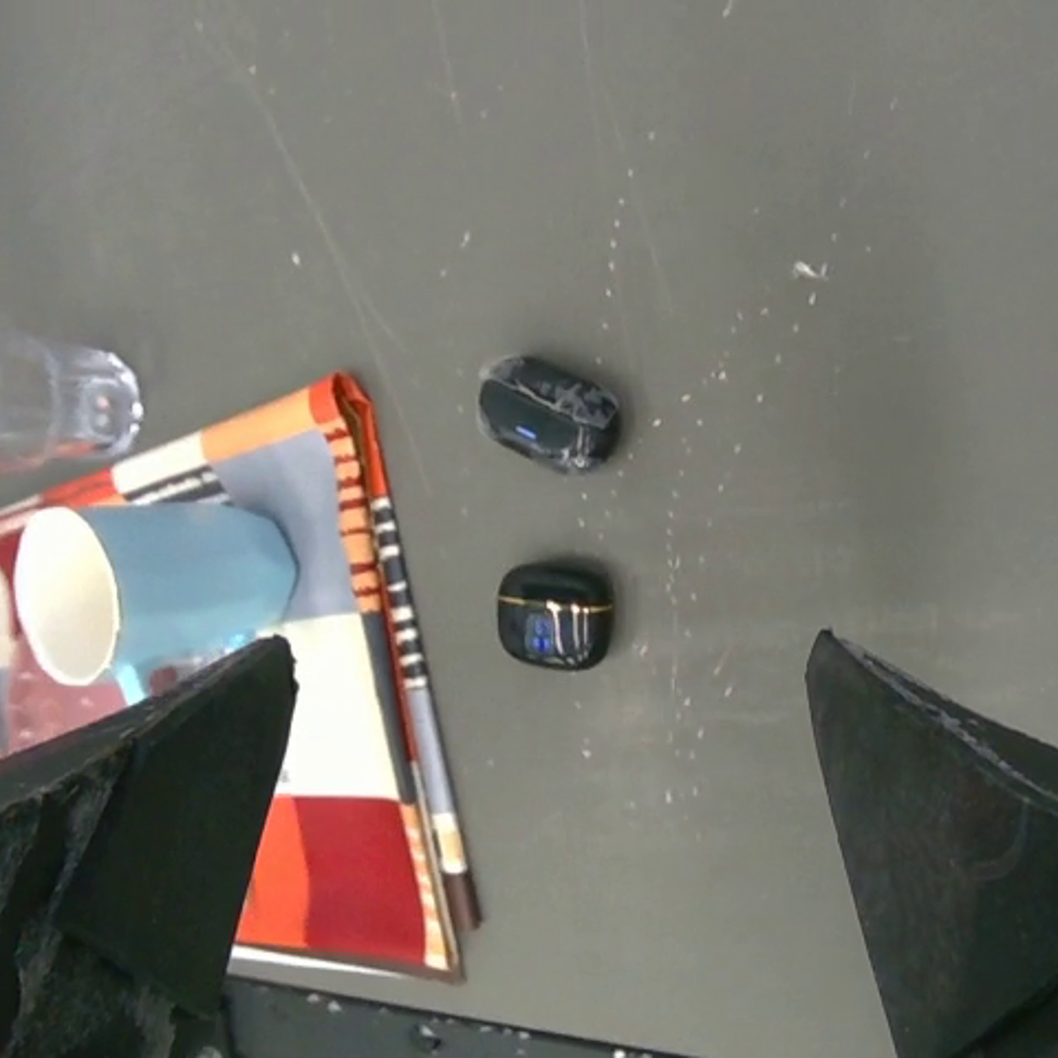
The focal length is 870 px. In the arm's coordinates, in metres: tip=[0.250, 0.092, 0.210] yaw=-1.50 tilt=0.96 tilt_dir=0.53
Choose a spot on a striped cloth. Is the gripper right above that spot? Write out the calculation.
Striped cloth: at (360, 882)
Spot straight below the gripper: (845, 572)
Error right in the image: about -0.248 m
Error up in the image: about -0.179 m
Image right, in the arm's axes = (cos(yaw), sin(yaw)) = (cos(-1.50), sin(-1.50)) = (0.071, -0.997)
Image up, in the arm's axes = (-sin(yaw), cos(yaw)) = (0.997, 0.071)
Move = error right * image right + error up * image up = -0.248 * (0.071, -0.997) + (-0.179) * (0.997, 0.071) = (-0.196, 0.235) m
New position = tip + move = (0.250, 0.092) + (-0.196, 0.235) = (0.054, 0.327) m
Length of the move = sqrt((-0.196)^2 + 0.235^2) = 0.306 m
Lined up (within 0.02 m)? 0.306 >= 0.02, so no
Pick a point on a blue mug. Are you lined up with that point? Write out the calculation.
Blue mug: at (124, 589)
Spot straight below the gripper: (845, 572)
Error right in the image: about -0.276 m
Error up in the image: about -0.015 m
Image right, in the arm's axes = (cos(yaw), sin(yaw)) = (cos(-1.50), sin(-1.50)) = (0.071, -0.997)
Image up, in the arm's axes = (-sin(yaw), cos(yaw)) = (0.997, 0.071)
Move = error right * image right + error up * image up = -0.276 * (0.071, -0.997) + (-0.015) * (0.997, 0.071) = (-0.035, 0.274) m
New position = tip + move = (0.250, 0.092) + (-0.035, 0.274) = (0.215, 0.366) m
Length of the move = sqrt((-0.035)^2 + 0.274^2) = 0.276 m
Lined up (within 0.02 m)? 0.276 >= 0.02, so no
